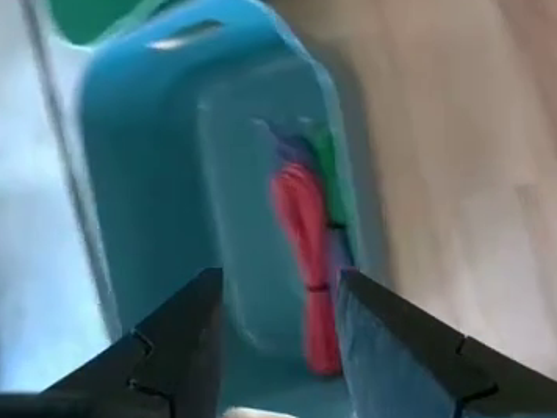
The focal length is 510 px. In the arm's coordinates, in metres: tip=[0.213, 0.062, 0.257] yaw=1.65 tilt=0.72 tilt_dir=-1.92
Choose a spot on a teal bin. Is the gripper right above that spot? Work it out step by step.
Teal bin: at (212, 74)
Going straight down, the gripper lands at: (520, 219)
Error right in the image ≈ -0.218 m
Error up in the image ≈ 0.110 m
Image right, in the arm's axes = (cos(yaw), sin(yaw)) = (cos(1.65), sin(1.65)) = (-0.079, 0.997)
Image up, in the arm's axes = (-sin(yaw), cos(yaw)) = (-0.997, -0.079)
Move = error right × image right + error up × image up = -0.218 × (-0.079, 0.997) + 0.110 × (-0.997, -0.079) = (-0.092, -0.226) m
New position = tip + move = (0.213, 0.062) + (-0.092, -0.226) = (0.121, -0.164) m
Distance to move = √((-0.092)² + (-0.226)²) = 0.244 m
Lined up (within 0.02 m)? 0.244 ≥ 0.02, so no
